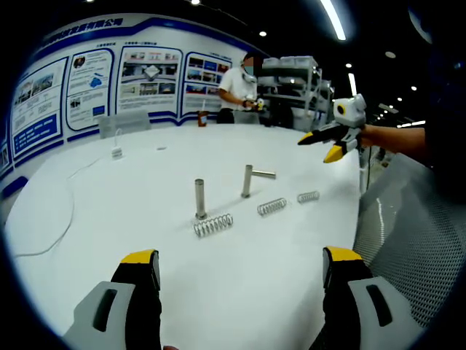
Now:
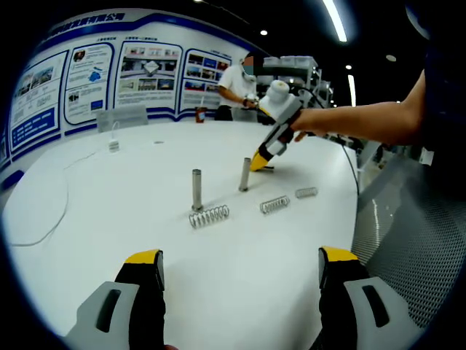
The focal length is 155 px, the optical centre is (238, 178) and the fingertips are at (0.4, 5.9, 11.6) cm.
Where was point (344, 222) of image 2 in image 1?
[345, 225]
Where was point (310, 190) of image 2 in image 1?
[312, 194]
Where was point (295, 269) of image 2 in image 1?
[297, 273]
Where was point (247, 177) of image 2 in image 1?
[249, 184]
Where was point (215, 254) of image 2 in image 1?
[218, 261]
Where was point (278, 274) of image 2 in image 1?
[281, 278]
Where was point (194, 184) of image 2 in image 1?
[196, 193]
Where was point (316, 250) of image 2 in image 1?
[320, 250]
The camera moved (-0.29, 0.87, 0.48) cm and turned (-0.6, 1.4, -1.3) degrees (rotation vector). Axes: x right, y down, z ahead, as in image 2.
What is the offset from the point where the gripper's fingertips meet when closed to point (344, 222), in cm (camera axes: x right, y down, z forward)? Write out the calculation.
In image 1: (345, 225)
Lens distortion: too large to triangulate
Depth ≈ 21.1 cm
Right of the camera ≈ 18.0 cm
Down from the camera ≈ 7.5 cm
From the fingertips = (right, down, depth) - fingertips = (18.0, 7.5, 21.1) - (0.4, 5.9, 11.6) = (17.6, 1.6, 9.5) cm
Would closing now pinch that exact spot? no
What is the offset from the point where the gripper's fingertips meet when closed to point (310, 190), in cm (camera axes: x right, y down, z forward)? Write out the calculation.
In image 1: (312, 194)
Lens distortion: small
Without the rotation = (312, 194) rotated by (0.6, -1.4, 1.3) degrees = (307, 194)
Disparity in y = 194 - 190 = 4 px, too small to triangulate
Depth ≈ 27.9 cm
Right of the camera ≈ 14.2 cm
Down from the camera ≈ 2.2 cm
From the fingertips = (right, down, depth) - fingertips = (14.2, 2.2, 27.9) - (0.4, 5.9, 11.6) = (13.8, -3.7, 16.3) cm
Would closing now pinch that exact spot? no
